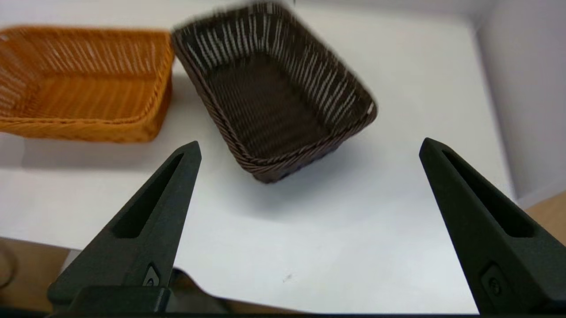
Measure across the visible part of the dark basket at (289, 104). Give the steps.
Real size ≈ 23.0 cm
Opposite edges: (210, 115), (327, 48)
Size in pixels = √((327 − 210)² + (115 − 48)²) = 135 px
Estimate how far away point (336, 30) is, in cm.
66.8
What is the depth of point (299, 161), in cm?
41.0
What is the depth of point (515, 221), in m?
0.09
